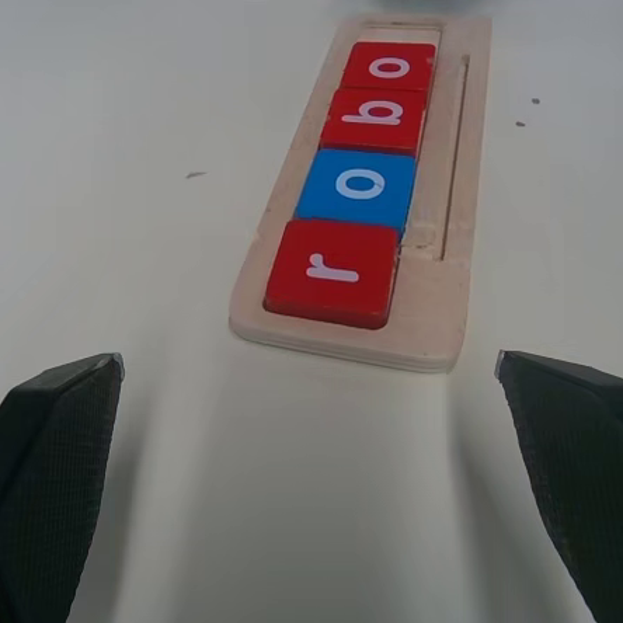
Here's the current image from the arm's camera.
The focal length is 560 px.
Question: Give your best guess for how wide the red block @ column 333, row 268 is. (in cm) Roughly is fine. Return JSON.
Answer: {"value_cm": 3}

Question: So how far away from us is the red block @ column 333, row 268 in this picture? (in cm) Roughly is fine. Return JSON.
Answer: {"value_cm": 14}

